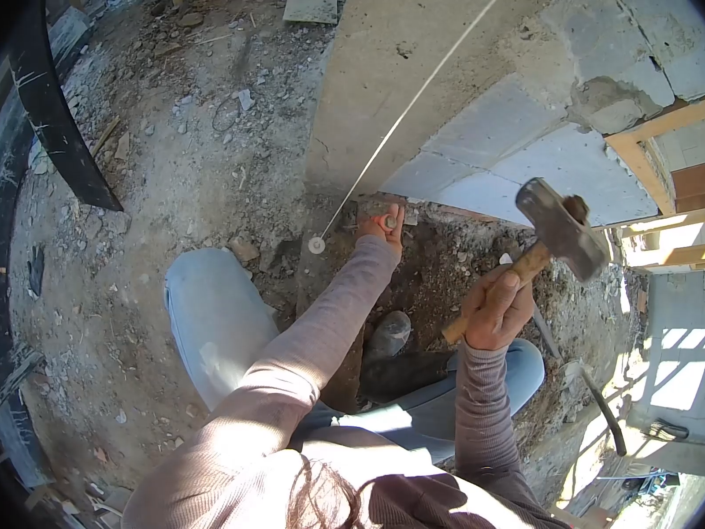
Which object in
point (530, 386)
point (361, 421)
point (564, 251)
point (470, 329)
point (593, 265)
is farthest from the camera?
point (361, 421)

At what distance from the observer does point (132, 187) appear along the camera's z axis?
2.020 feet

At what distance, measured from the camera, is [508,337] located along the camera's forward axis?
26.2 centimetres

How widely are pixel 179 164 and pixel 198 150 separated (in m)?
0.072

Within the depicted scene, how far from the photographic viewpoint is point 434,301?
714 millimetres

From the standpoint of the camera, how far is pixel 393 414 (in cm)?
47.4

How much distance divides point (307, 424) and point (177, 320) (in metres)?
0.269

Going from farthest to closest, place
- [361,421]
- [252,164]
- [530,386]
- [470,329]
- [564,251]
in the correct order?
1. [252,164]
2. [361,421]
3. [530,386]
4. [470,329]
5. [564,251]

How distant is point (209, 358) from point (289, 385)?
11.6cm

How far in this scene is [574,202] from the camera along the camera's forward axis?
171mm

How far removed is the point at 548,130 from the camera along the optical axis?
22.7 centimetres

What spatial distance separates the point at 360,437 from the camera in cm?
38.1

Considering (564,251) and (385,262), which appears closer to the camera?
(564,251)

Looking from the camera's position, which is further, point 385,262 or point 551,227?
point 385,262

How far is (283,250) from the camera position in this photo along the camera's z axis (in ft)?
2.313

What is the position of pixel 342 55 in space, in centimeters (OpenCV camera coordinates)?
(-1.1, -18.3, 18.6)

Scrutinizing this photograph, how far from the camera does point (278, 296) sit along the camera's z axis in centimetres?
69.2

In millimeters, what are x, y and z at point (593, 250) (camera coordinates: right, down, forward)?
(204, -12, 163)

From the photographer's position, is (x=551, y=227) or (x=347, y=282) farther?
(x=347, y=282)

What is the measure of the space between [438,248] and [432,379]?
35.4cm

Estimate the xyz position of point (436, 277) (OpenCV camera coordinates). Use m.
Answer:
(0.226, 0.035, 0.710)

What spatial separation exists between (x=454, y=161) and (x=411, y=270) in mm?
424

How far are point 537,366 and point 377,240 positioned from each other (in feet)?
1.242
